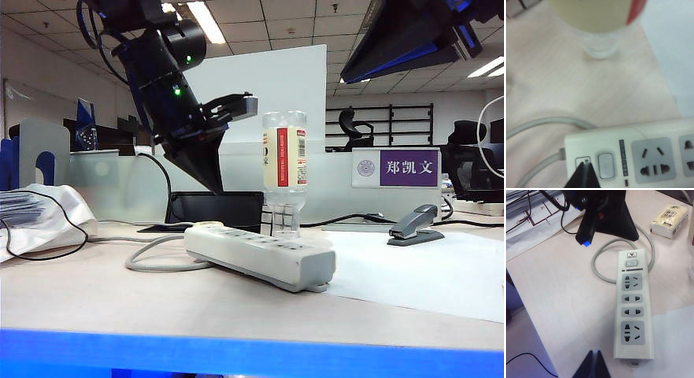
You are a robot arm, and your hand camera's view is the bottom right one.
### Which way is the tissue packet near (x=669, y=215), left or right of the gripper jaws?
right

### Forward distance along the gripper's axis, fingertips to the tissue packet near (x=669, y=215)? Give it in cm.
35.2

